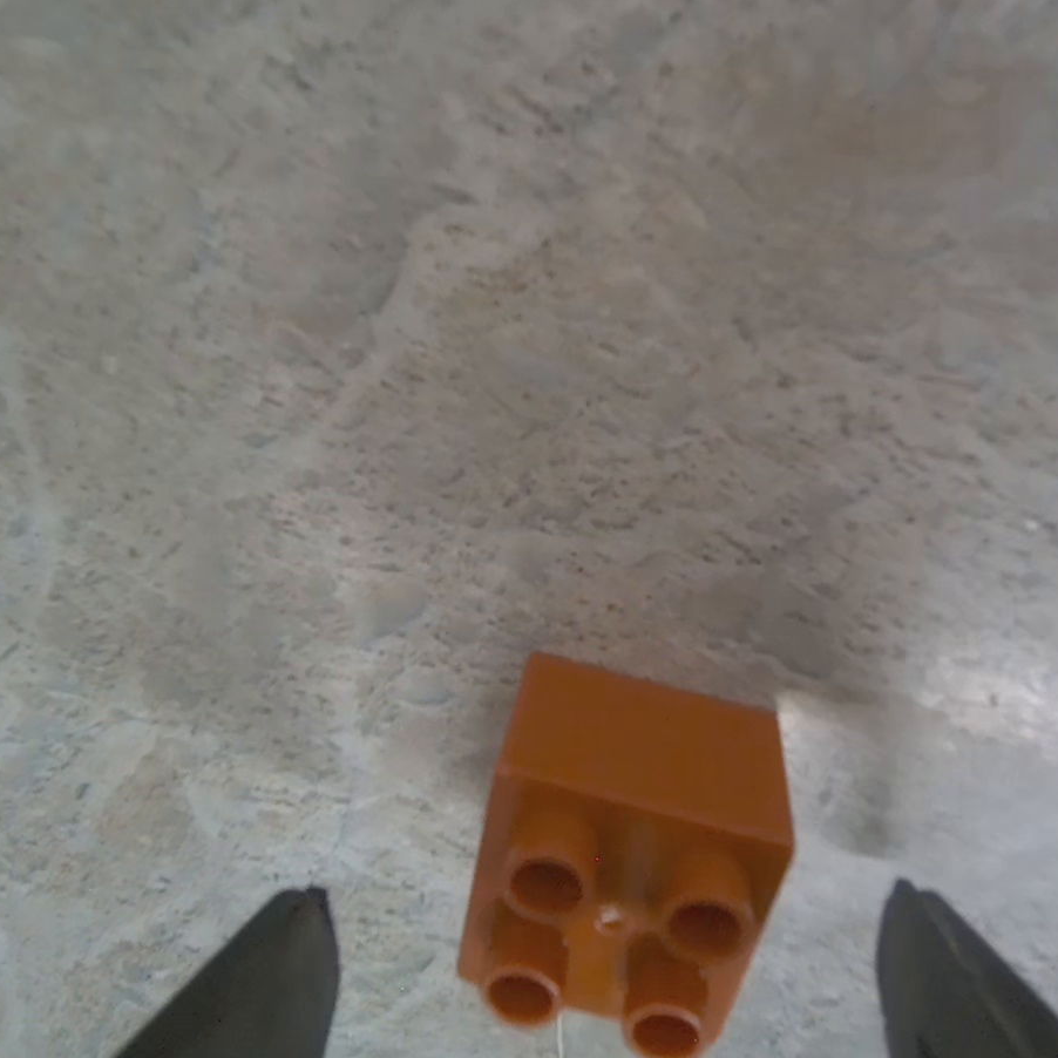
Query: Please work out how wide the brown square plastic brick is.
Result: about 0.030 m
